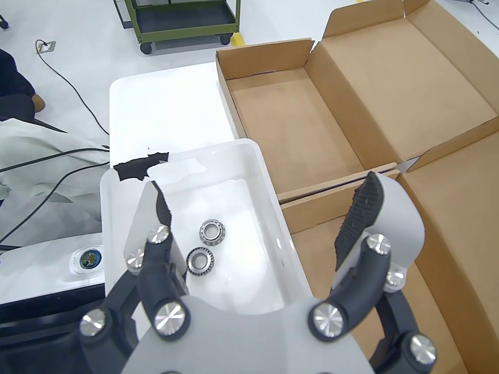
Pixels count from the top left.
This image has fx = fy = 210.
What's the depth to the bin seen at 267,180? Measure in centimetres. ~25.7 cm
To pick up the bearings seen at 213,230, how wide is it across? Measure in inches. ~1.4 in
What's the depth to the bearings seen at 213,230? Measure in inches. ~12.3 in
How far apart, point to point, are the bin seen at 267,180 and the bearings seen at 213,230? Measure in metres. ~0.122 m
